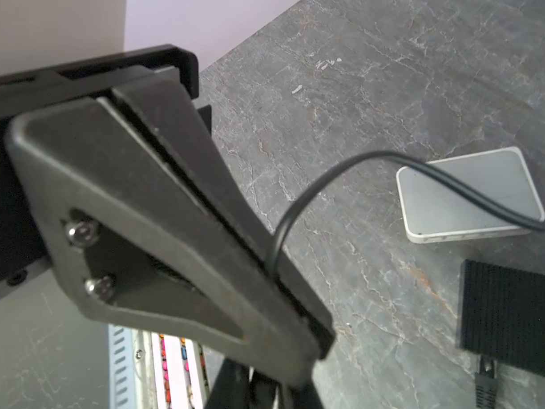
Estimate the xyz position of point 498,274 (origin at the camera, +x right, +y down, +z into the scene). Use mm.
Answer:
(179, 51, 250)

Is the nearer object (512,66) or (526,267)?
(526,267)

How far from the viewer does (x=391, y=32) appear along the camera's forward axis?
395mm

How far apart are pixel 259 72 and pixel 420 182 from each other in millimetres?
298

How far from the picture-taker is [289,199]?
37.5 cm

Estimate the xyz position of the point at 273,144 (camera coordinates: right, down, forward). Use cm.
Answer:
(0.1, -7.9, 41.2)

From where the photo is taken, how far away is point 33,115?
0.06 m

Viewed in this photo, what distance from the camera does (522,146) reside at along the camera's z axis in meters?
0.29

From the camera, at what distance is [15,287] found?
9.7 cm

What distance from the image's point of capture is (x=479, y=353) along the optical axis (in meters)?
0.24

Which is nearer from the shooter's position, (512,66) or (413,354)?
(413,354)

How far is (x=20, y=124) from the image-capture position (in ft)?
0.20

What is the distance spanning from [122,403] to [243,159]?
322 millimetres

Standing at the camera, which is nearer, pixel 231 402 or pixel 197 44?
pixel 231 402

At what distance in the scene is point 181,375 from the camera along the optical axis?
35.9 cm

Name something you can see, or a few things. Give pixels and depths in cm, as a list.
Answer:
- dark plug [263,398]: 7.1 cm
- flat white box [450,211]: 28.2 cm

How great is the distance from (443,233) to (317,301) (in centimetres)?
25.1

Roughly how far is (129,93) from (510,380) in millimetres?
319
